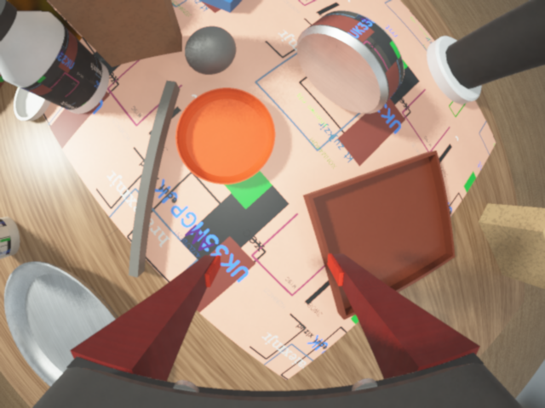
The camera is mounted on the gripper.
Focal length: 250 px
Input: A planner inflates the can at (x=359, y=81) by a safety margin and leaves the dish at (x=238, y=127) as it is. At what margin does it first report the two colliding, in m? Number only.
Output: 0.048
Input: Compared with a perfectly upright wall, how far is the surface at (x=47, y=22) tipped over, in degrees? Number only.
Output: 29
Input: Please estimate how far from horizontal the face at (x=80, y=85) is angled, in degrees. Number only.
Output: 90
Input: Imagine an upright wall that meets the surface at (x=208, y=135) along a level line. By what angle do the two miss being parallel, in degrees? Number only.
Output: 90
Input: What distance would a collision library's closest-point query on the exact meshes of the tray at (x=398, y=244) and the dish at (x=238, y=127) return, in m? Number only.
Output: 0.042
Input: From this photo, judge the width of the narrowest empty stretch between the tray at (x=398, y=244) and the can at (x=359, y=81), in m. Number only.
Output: 0.052
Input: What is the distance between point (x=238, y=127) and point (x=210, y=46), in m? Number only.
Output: 0.071
